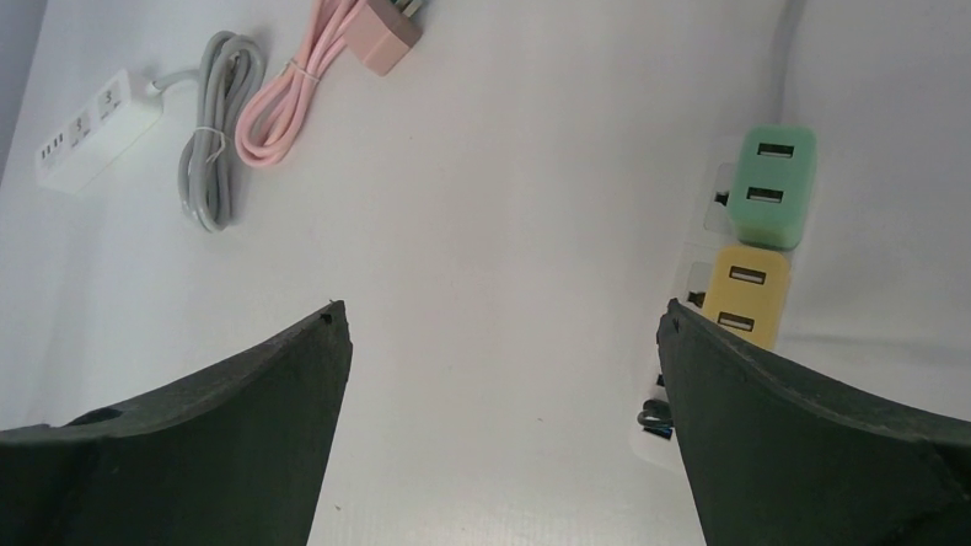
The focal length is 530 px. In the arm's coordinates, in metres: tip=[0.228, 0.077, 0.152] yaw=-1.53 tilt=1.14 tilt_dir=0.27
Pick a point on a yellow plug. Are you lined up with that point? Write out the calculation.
Yellow plug: pixel (746, 290)
Going straight down, the gripper lands at: (631, 330)
Gap right in the picture ≈ 0.061 m
Gap up in the picture ≈ 0.012 m
Picture right, in the arm's axes = (cos(yaw), sin(yaw)) = (cos(-1.53), sin(-1.53)) = (0.041, -0.999)
Picture up, in the arm's axes = (-sin(yaw), cos(yaw)) = (0.999, 0.041)
Move = gap right × picture right + gap up × picture up = 0.061 × (0.041, -0.999) + 0.012 × (0.999, 0.041) = (0.014, -0.060) m
Target = tip + move = (0.228, 0.077) + (0.014, -0.060) = (0.242, 0.017) m
Distance to move = √(0.014² + (-0.060)²) = 0.062 m
Lined up (within 0.02 m)? 0.062 ≥ 0.02, so no
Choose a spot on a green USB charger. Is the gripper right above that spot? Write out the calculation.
Green USB charger: pixel (768, 201)
Going straight down, the gripper lands at: (631, 330)
Gap right in the picture ≈ 0.071 m
Gap up in the picture ≈ 0.045 m
Picture right, in the arm's axes = (cos(yaw), sin(yaw)) = (cos(-1.53), sin(-1.53)) = (0.041, -0.999)
Picture up, in the arm's axes = (-sin(yaw), cos(yaw)) = (0.999, 0.041)
Move = gap right × picture right + gap up × picture up = 0.071 × (0.041, -0.999) + 0.045 × (0.999, 0.041) = (0.048, -0.069) m
Target = tip + move = (0.228, 0.077) + (0.048, -0.069) = (0.276, 0.008) m
Distance to move = √(0.048² + (-0.069)²) = 0.084 m
Lined up (within 0.02 m)? 0.084 ≥ 0.02, so no
